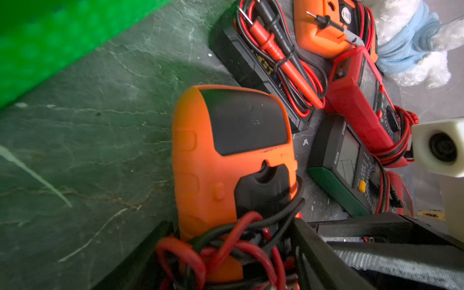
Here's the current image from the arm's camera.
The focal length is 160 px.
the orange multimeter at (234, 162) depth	7.3 cm.
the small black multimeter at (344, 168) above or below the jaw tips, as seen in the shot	Above.
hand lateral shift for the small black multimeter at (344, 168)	Right by 12.2 cm.
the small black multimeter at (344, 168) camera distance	17.7 cm.
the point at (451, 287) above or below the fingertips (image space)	Below.
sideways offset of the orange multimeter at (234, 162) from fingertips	Right by 0.1 cm.
